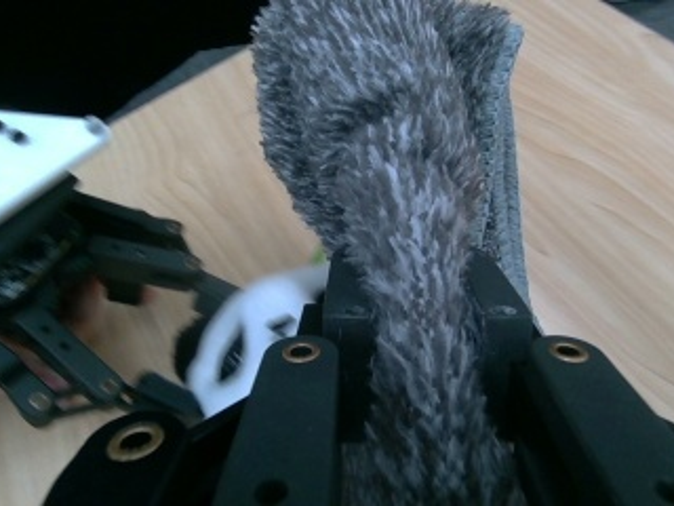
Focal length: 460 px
What's the z-distance of the cloth located at (399, 135) from the camera?
A) 0.055m
B) 0.087m
B
Tell me the distance from the camera to the spot at (186, 260).
A) 1.092m
B) 0.229m
C) 0.105m
D) 0.500m
B
Figure out whether the white plush located at (262, 310) or the spot at (9, 420) is nearer the camera.
A) the white plush located at (262, 310)
B) the spot at (9, 420)
A
For this image, determine the depth of the spot at (390, 222).
A) 0.041m
B) 0.084m
C) 0.168m
B
Can you see whether the spot at (135, 146) or the spot at (506, 302) is farther from the camera?
A) the spot at (506, 302)
B) the spot at (135, 146)
B
Of the spot at (367, 110) and the spot at (70, 161), which is a longer way from the camera?
A) the spot at (70, 161)
B) the spot at (367, 110)
A
